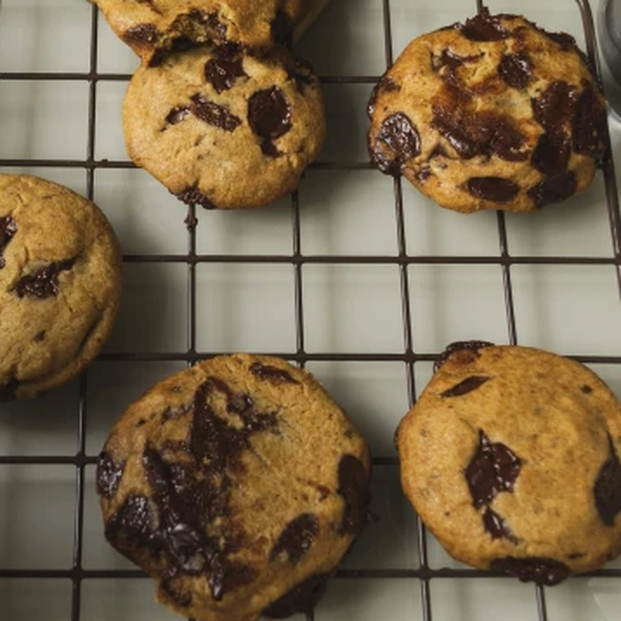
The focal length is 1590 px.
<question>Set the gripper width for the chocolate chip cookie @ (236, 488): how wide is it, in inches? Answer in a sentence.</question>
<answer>The estimated width of the chocolate chip cookie @ (236, 488) is 3.4 inches.</answer>
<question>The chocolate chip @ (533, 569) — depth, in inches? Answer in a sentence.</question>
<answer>The estimated depth of the chocolate chip @ (533, 569) from the camera is 19.8 inches.</answer>
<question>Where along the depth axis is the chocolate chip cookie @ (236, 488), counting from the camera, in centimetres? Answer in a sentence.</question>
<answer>In camera coordinates, the chocolate chip cookie @ (236, 488) has a depth of 49.7 centimetres.</answer>
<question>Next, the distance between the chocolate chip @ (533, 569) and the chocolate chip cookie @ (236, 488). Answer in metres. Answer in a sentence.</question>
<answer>The real-world distance between the chocolate chip @ (533, 569) and the chocolate chip cookie @ (236, 488) is approximately 0.098 metres.</answer>
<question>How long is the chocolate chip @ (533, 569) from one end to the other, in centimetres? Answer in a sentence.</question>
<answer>Taking its longest dimension, the chocolate chip @ (533, 569) measures about 2.5 centimetres.</answer>
